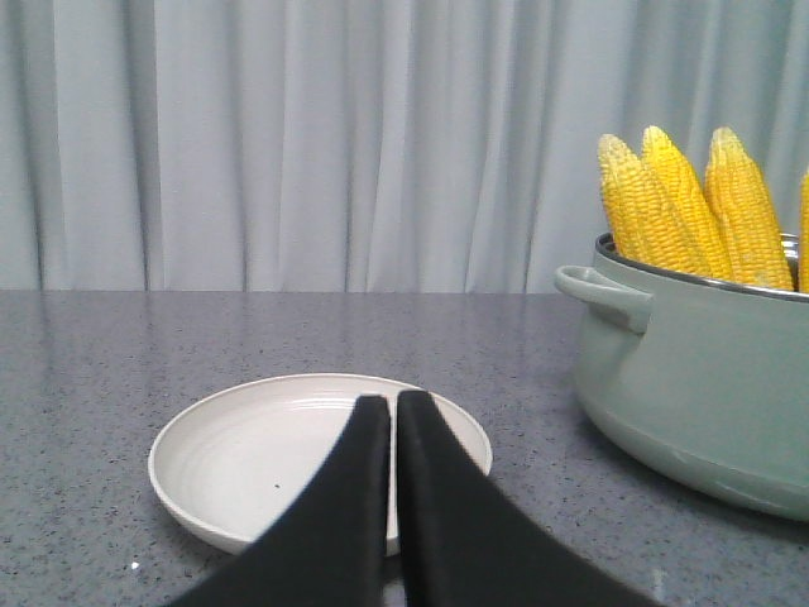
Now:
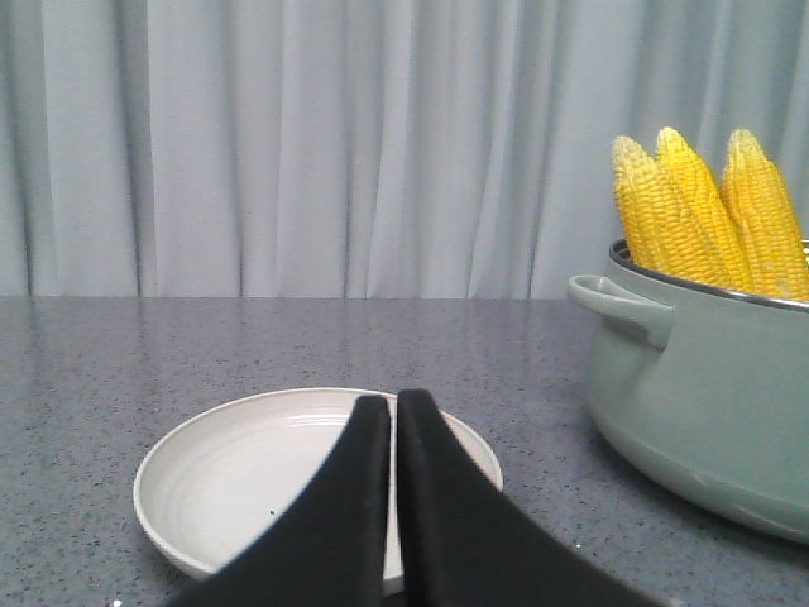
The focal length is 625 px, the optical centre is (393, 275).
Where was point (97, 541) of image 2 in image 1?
[115, 511]
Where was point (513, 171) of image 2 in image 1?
[509, 169]
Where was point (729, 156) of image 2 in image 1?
[712, 153]
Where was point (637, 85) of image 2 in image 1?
[630, 85]
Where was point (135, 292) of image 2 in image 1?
[143, 286]
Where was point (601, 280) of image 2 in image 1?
[587, 270]
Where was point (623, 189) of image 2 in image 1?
[608, 184]
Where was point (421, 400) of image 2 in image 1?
on the gripper
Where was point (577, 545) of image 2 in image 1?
[561, 516]
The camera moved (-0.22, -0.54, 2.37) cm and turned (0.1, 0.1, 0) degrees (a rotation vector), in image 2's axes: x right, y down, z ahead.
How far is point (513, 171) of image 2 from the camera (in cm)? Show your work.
Same point in image 1: (509, 169)
Lens distortion: small
Corrected for the turn = (509, 169) rotated by (-0.1, -0.1, 0) degrees = (508, 170)
Parallax in x = 508 - 513 = -5 px, too small to triangulate
Estimated depth ≈ 78.4 cm
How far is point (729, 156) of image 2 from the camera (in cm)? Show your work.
Same point in image 1: (712, 153)
Lens distortion: small
Corrected for the turn = (712, 153) rotated by (-0.1, -0.1, 0) degrees = (711, 154)
Parallax in x = 711 - 729 = -18 px
Pixels from centre = 711 - 393 = 318 px
Depth = (focal length × move right - pixels from centre × move ahead) / parallax = (625 × (-0.22) - 318 × 2.37) / (-18) = (-137.5 - 753.66) / (-18) = -891.16 / (-18) = 49.5 cm
